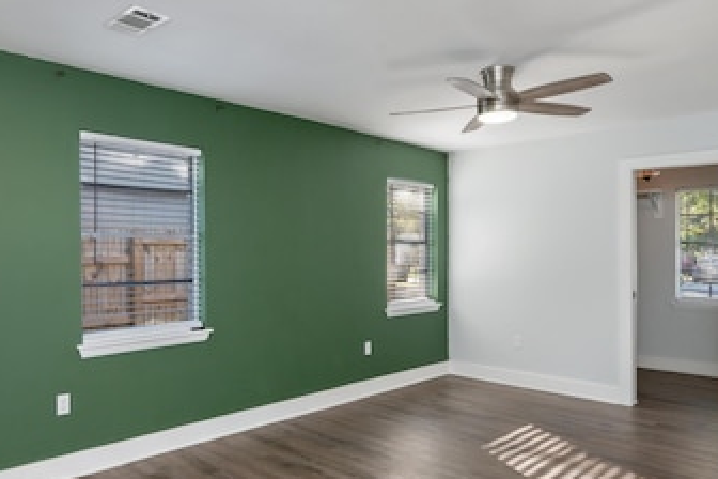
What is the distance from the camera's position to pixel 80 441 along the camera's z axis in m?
3.25

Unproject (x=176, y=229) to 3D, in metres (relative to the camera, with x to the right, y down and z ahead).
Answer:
(-1.33, -0.07, 3.92)

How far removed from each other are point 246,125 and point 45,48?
64.7 inches

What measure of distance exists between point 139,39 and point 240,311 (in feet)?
6.95

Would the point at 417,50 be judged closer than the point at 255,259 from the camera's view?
Yes

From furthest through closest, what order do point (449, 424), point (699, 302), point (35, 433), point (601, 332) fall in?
point (699, 302) > point (601, 332) > point (449, 424) > point (35, 433)

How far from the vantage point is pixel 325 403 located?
4964 millimetres

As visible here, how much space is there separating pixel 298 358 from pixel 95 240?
201 centimetres

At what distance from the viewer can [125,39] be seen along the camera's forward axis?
2.89 meters

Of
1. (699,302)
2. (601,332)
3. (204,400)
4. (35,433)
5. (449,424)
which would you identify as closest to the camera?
(35,433)

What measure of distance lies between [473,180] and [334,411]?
9.72 ft

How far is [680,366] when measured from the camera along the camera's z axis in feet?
23.2

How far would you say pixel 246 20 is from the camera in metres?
2.76

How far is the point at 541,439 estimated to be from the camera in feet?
14.5

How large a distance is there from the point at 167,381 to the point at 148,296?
60 cm

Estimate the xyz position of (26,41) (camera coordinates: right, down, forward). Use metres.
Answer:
(-1.81, -1.07, 2.85)

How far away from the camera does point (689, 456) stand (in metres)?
4.21

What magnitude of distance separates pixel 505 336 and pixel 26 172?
4.84 m

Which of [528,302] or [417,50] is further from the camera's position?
[528,302]

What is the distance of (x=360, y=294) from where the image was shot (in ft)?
17.7

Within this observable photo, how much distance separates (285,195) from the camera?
465cm

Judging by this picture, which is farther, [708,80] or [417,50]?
[708,80]

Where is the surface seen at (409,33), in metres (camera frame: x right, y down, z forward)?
(0.23, -1.06, 3.05)
